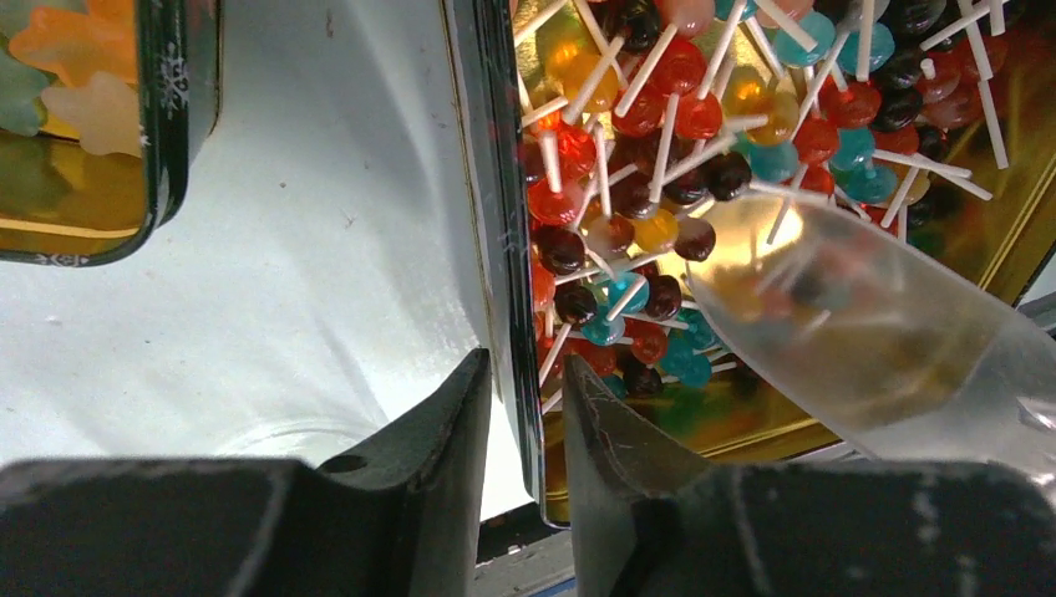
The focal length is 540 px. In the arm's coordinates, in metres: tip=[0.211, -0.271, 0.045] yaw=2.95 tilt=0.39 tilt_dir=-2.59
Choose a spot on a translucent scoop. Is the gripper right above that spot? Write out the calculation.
Translucent scoop: pixel (892, 348)
Where the gripper would land: (492, 291)
Error right in the image ≈ 0.117 m
Error up in the image ≈ -0.010 m
Image right, in the arm's axes = (cos(yaw), sin(yaw)) = (cos(2.95), sin(2.95)) = (-0.982, 0.190)
Image up, in the arm's axes = (-sin(yaw), cos(yaw)) = (-0.190, -0.982)
Move = error right × image right + error up × image up = 0.117 × (-0.982, 0.190) + (-0.010) × (-0.190, -0.982) = (-0.113, 0.032) m
Goal = tip + move = (0.211, -0.271) + (-0.113, 0.032) = (0.098, -0.239) m
Distance to move = √((-0.113)² + 0.032²) = 0.117 m
Lined up (within 0.02 m)? 0.117 ≥ 0.02, so no
